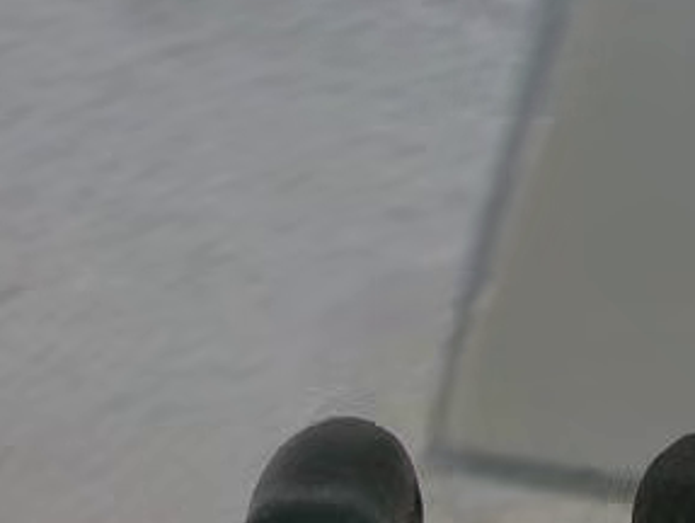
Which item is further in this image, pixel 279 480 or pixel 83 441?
pixel 83 441

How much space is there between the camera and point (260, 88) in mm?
136

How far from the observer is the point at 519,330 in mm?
146

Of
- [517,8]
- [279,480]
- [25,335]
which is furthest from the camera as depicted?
[25,335]

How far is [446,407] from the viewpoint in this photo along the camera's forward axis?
15.3cm

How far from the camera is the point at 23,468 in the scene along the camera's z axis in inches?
6.29

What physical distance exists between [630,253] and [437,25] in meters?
0.04

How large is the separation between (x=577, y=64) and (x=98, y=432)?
0.297ft

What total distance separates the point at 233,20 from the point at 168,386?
55mm

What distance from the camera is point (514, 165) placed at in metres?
0.14

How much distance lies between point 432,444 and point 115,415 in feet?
0.16

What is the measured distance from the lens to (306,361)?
0.15 m

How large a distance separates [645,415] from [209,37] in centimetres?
8.4

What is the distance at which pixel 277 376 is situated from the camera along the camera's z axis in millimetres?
152

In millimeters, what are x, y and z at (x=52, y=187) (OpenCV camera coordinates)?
(-40, -10, 142)

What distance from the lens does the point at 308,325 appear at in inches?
5.84

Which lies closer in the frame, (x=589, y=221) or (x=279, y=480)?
(x=279, y=480)

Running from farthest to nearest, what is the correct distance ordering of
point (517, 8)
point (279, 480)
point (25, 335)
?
point (25, 335), point (517, 8), point (279, 480)

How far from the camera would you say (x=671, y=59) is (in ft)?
0.43

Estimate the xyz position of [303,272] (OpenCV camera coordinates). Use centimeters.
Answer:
(-0.6, 0.2, 14.5)

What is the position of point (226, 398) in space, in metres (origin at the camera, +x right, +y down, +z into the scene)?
(-0.018, 0.021, 0.154)
